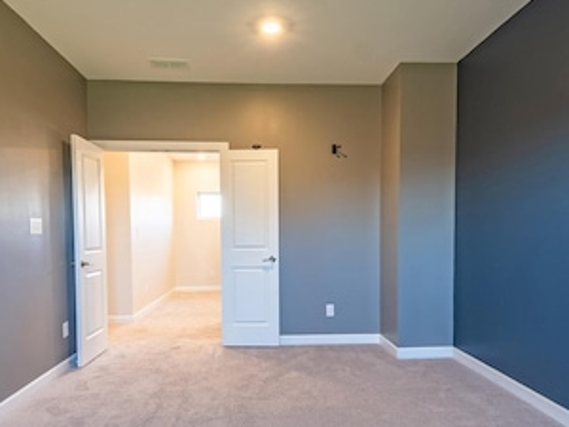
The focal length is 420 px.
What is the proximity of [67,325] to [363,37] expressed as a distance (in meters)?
3.39

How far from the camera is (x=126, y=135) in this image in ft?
13.8

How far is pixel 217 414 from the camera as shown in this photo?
8.45 ft

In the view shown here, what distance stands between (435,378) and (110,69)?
153 inches

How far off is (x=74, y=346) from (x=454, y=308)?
3.43m

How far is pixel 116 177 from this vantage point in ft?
18.2

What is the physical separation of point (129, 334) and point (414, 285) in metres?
3.24

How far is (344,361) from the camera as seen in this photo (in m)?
3.70

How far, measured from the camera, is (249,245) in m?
4.30

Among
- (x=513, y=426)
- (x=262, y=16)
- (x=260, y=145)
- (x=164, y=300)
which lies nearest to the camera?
(x=513, y=426)

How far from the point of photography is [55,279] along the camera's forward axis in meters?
3.32

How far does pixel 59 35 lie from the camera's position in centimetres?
330

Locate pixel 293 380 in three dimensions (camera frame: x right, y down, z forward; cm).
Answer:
(6, 135, 321)

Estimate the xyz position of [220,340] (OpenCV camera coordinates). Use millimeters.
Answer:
(-711, 1428, 4460)

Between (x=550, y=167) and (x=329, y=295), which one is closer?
(x=550, y=167)

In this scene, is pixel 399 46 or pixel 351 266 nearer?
pixel 399 46

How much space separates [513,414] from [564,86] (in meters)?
2.01

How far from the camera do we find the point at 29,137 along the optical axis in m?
3.06

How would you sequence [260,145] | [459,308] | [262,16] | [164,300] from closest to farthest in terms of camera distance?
[262,16] < [459,308] < [260,145] < [164,300]

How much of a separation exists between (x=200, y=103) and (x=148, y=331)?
107 inches

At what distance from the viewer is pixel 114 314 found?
211 inches

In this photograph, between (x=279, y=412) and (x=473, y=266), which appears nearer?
(x=279, y=412)

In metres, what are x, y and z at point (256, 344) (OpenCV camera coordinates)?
(-0.30, 1.38, 4.21)
